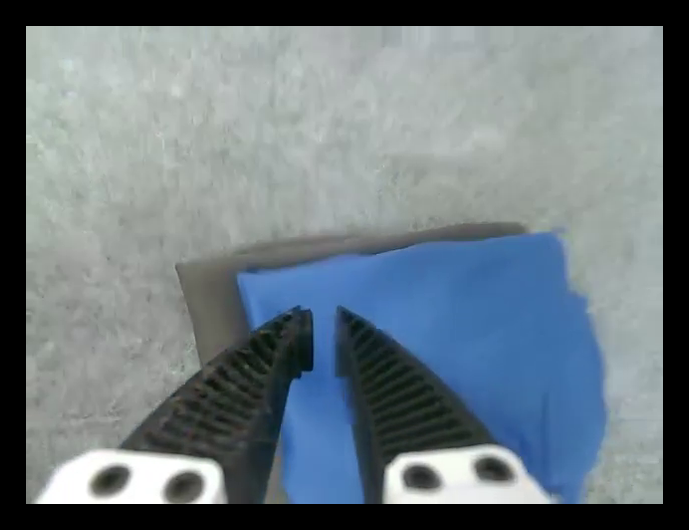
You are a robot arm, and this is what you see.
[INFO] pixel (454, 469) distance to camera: 0.075 metres
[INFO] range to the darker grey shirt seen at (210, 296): 0.224 metres
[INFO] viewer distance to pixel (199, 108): 0.238 metres
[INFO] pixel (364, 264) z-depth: 0.203 metres
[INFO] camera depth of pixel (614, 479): 0.256 metres
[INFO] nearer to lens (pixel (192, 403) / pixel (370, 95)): pixel (192, 403)
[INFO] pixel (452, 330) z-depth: 0.203 metres
